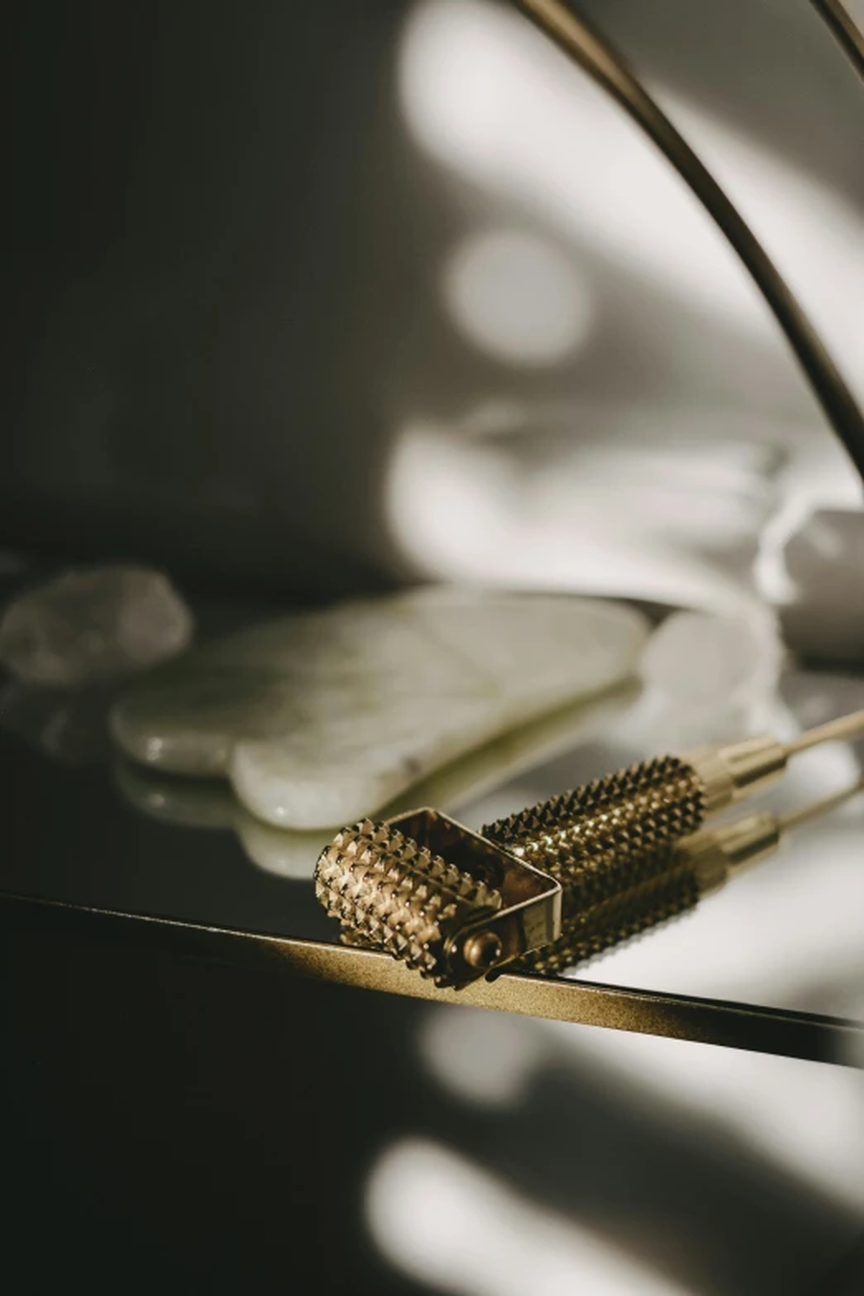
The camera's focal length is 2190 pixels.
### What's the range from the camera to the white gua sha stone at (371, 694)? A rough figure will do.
roughly 12 inches

